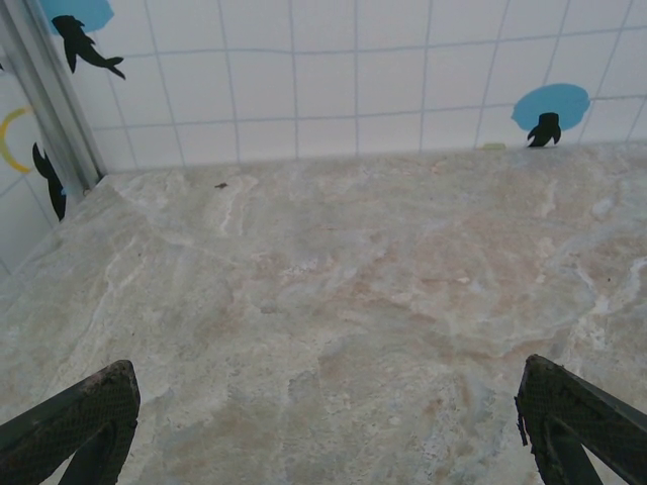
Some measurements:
Is pixel <399, 414> less than 10 inches out from the lens?
Answer:
Yes.
Is pixel <87, 204> less than 10 inches out from the lens?
Answer:
No.
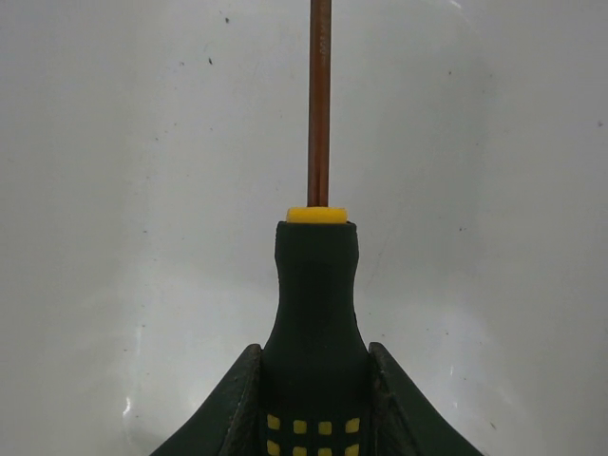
Is pixel <251, 130> less than 9.6 inches out from the lens?
Answer:
Yes.
Is pixel <63, 170> less than 3 inches out from the lens?
Answer:
No.
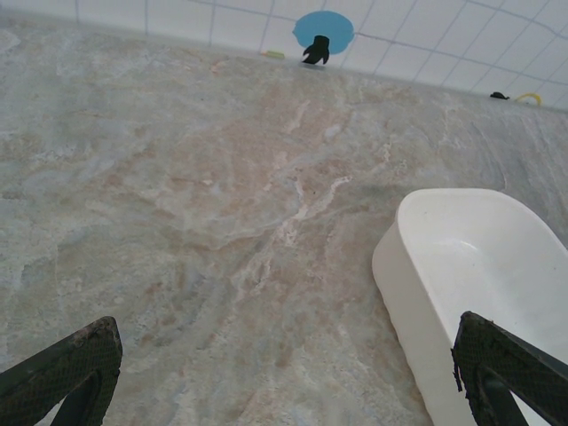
Is pixel <353, 141> less than 11 inches out from the lens?
Answer:
No.
Is pixel <458, 266> less than 7 inches out from the lens?
Answer:
No.
